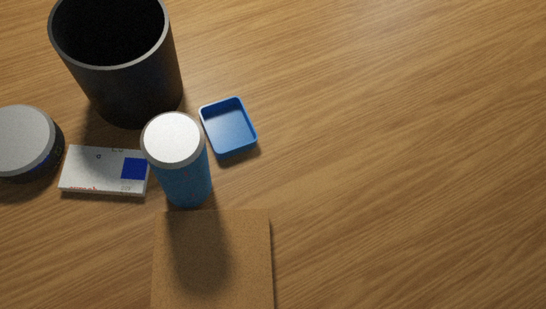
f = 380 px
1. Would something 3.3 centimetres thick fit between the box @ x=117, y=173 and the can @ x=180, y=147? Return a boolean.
false
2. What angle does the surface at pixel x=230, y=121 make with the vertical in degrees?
90
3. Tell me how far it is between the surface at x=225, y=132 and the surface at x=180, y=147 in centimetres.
15.7
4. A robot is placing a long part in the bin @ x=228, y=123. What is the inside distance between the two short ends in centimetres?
6.2
